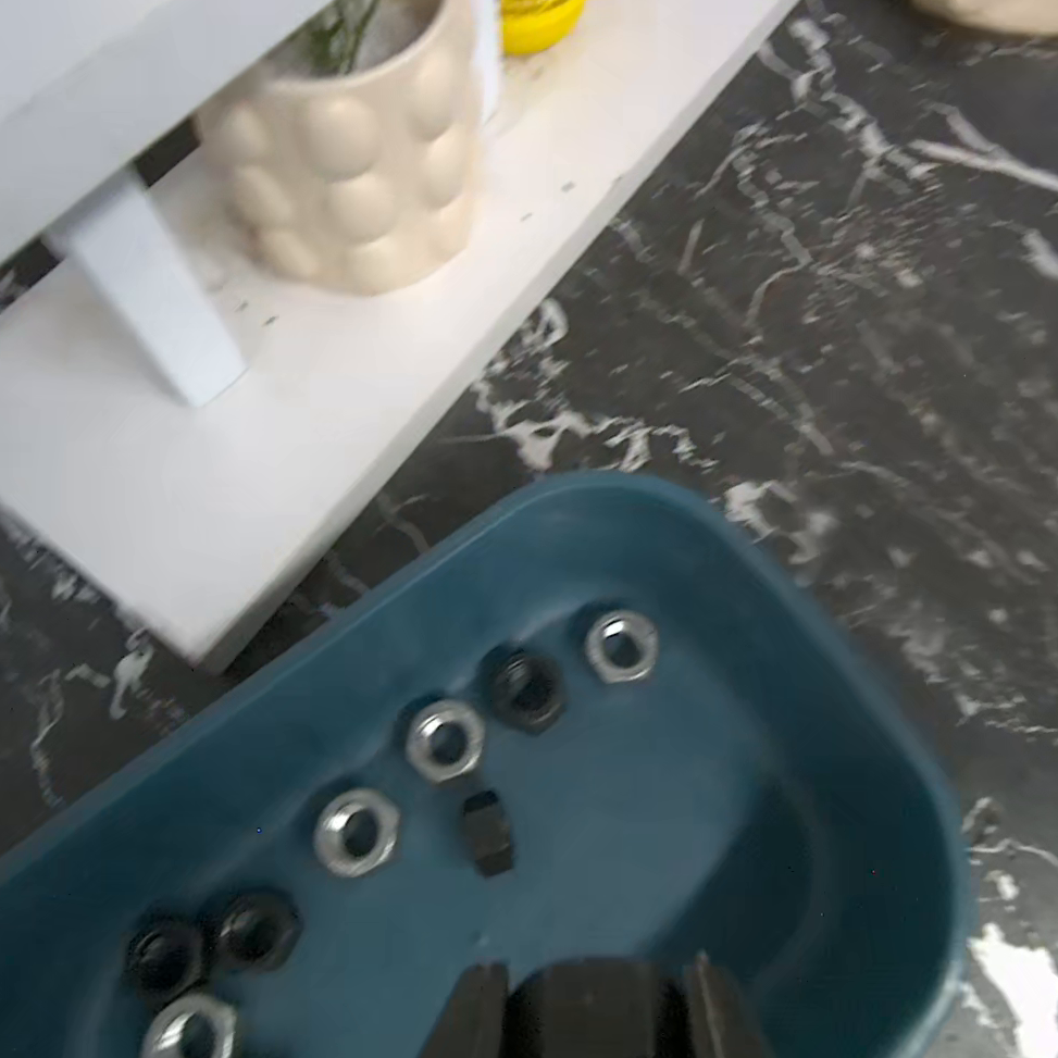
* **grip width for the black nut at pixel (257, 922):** 2.5 cm
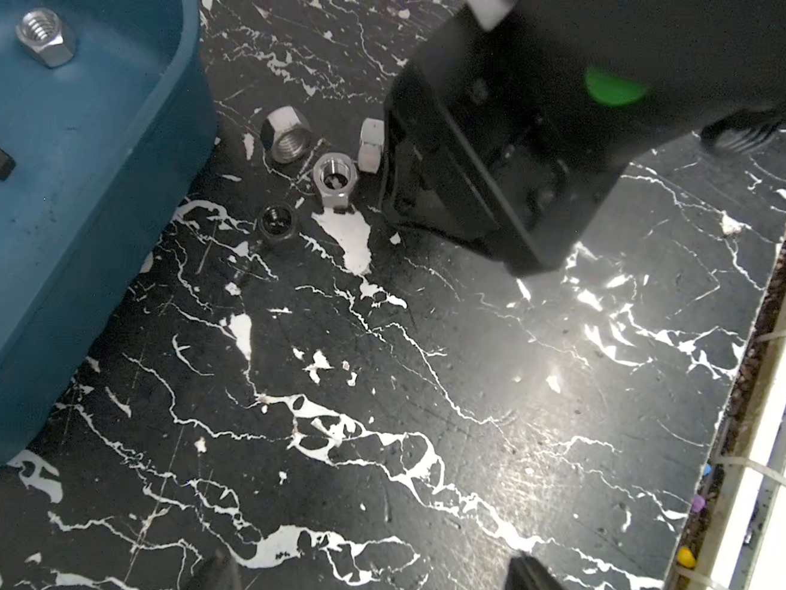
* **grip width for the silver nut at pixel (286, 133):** 2.6 cm
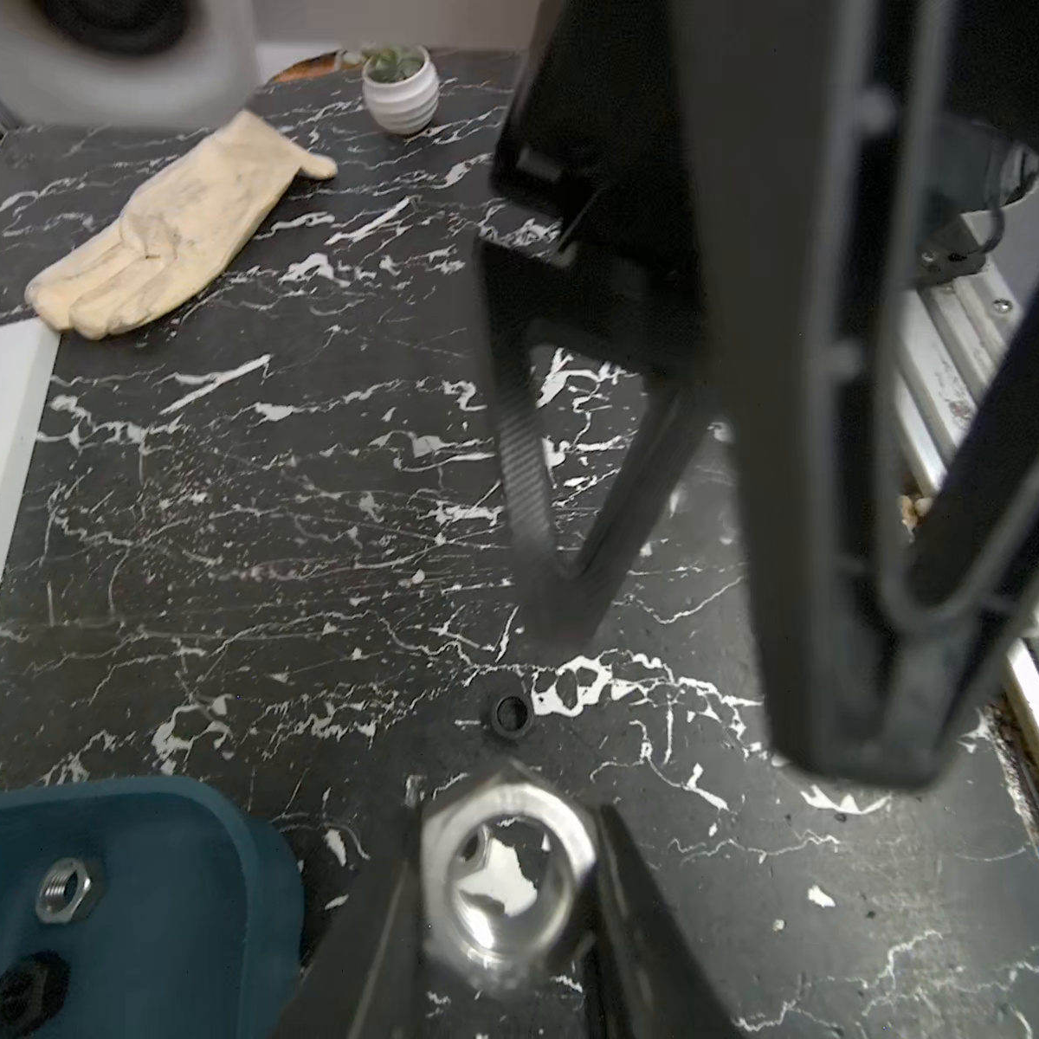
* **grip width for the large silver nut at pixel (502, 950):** 2.3 cm
